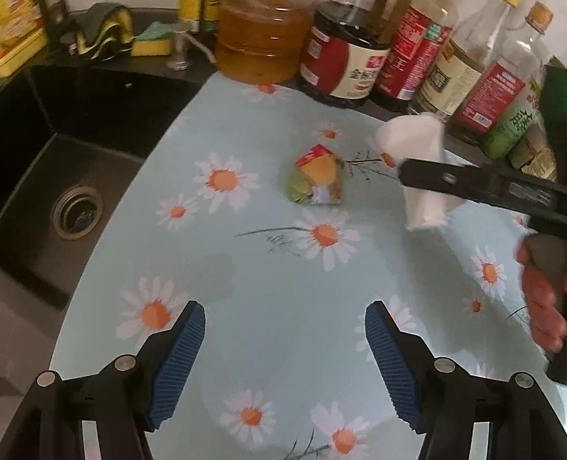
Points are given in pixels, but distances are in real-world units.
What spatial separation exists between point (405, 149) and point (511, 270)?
24.3 centimetres

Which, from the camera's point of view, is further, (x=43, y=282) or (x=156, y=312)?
(x=43, y=282)

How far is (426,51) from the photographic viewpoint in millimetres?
272

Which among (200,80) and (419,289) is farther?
(200,80)

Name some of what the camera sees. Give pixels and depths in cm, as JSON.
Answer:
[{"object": "crumpled wrapper", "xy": [317, 180], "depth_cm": 25.2}, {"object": "daisy tablecloth", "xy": [286, 295], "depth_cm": 23.0}]

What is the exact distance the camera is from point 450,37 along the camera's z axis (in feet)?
0.820

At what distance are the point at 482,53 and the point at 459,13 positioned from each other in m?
0.066

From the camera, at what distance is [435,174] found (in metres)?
0.160

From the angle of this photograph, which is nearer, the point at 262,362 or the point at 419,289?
the point at 262,362

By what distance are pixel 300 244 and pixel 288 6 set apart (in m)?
0.259

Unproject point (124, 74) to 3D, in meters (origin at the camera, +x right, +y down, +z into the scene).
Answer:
(-0.226, -0.221, 0.330)

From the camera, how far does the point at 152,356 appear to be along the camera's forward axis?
0.266 ft

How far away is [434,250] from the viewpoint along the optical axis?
275mm

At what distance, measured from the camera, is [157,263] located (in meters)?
0.222

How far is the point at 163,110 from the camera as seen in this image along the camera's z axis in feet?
1.221

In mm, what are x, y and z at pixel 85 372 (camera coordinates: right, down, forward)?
(-155, 110, 170)

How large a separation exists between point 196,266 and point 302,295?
88 mm

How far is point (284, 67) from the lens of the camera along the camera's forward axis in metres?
0.335
